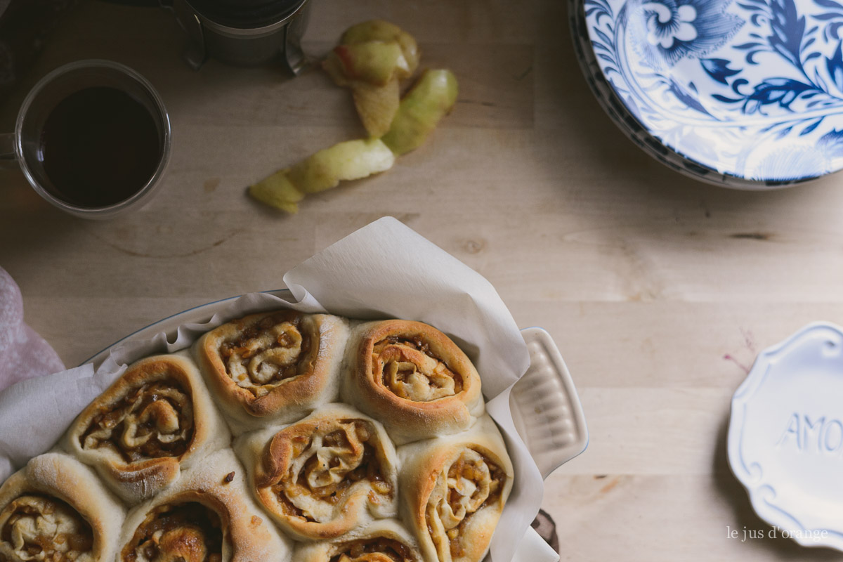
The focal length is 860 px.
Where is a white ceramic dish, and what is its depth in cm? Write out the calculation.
Pixel: (530, 393)
Edges: (97, 353), (583, 417)
Span in the image = √((583 − 97)² + (417 − 353)²) = 490 px
Real span ≈ 28.2 cm
Distance = focal length × real span / span in the image = 860 × 28.2 / 490 = 49.5 cm
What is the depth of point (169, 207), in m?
0.546
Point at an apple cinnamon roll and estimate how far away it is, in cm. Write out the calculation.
Pixel: (147, 426)
Edges: (92, 465), (205, 388)
Span in the image = √((205 − 92)² + (465 − 388)²) = 137 px
Real span ≈ 7.1 cm
Distance = focal length × real span / span in the image = 860 × 7.1 / 137 = 44.6 cm
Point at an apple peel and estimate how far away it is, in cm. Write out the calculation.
Pixel: (323, 172)
Edges: (253, 197), (388, 148)
Span in the image = √((388 − 253)² + (197 − 148)²) = 144 px
Real span ≈ 9.1 cm
Distance = focal length × real span / span in the image = 860 × 9.1 / 144 = 54.3 cm
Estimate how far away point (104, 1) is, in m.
0.548
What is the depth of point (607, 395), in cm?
56.3
